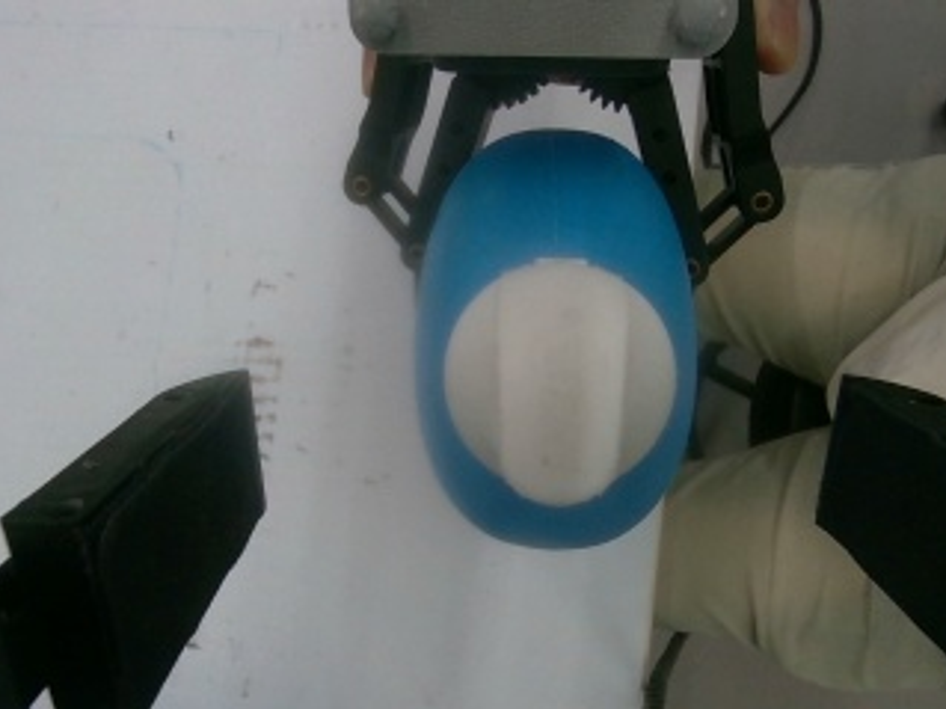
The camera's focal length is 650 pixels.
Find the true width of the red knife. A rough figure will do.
no red knife in this image
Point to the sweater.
not in view
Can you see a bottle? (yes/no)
yes
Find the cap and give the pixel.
(x=564, y=369)
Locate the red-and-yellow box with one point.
not in view
